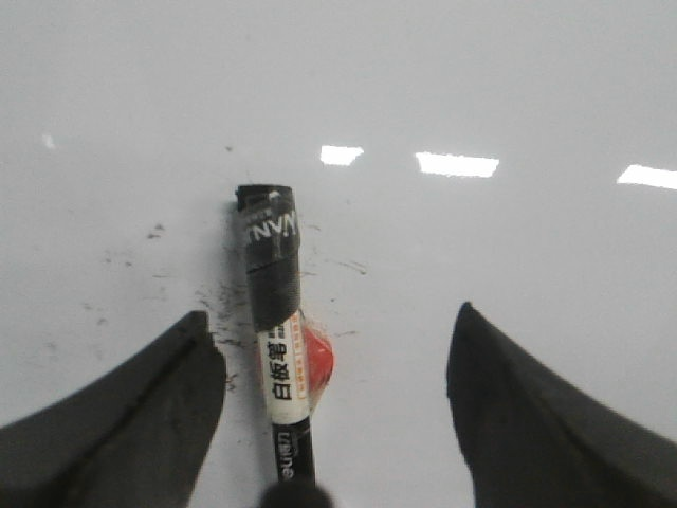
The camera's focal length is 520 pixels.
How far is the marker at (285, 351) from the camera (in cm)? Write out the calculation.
True span ≈ 10.5 cm
Edges: (264, 185), (302, 479)
Span in the image = √((302 - 264)² + (479 - 185)²) = 296 px
Distance = focal length × true span / span in the image = 520 × 10.5 / 296 = 18.4 cm
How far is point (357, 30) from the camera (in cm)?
19.2
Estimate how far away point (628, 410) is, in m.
0.226
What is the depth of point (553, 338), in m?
0.219
